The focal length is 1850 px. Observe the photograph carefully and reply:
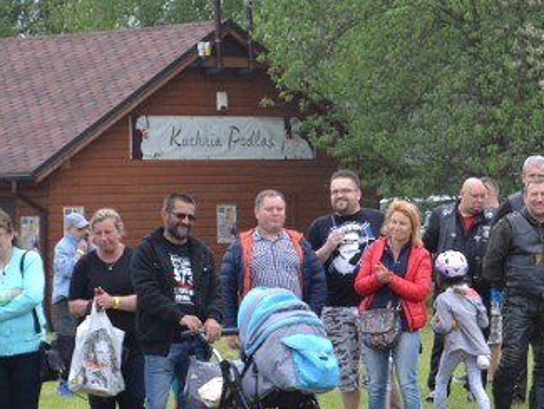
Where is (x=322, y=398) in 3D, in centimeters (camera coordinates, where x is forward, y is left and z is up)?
(1820, -49, -190)

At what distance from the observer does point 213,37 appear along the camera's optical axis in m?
34.3

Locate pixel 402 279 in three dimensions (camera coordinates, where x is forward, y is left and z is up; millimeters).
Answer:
(13111, -922, -527)

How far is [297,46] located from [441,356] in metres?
19.0

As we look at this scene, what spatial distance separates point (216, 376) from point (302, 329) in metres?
0.78

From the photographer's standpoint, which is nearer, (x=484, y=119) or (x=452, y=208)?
(x=452, y=208)

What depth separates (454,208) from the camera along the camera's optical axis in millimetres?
15266

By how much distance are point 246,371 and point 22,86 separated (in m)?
25.1

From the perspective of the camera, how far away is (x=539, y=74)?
30564mm

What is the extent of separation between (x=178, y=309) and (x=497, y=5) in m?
20.0

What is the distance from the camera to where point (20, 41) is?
3859cm

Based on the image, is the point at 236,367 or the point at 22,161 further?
the point at 22,161

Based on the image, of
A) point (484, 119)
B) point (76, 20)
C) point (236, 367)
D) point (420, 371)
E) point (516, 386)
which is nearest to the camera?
point (236, 367)

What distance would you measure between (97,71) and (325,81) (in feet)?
15.8

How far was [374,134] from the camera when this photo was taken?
3267 cm

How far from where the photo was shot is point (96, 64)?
36.2 meters

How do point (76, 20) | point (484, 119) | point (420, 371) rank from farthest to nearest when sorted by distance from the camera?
point (76, 20) → point (484, 119) → point (420, 371)

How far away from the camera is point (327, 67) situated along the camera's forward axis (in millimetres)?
33345

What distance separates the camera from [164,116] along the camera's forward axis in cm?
3413

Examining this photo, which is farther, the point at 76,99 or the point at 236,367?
the point at 76,99

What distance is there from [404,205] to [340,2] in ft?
65.0

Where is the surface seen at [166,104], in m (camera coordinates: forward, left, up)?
(34.20, 1.91, 1.81)

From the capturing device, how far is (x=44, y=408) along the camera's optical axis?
18291 mm
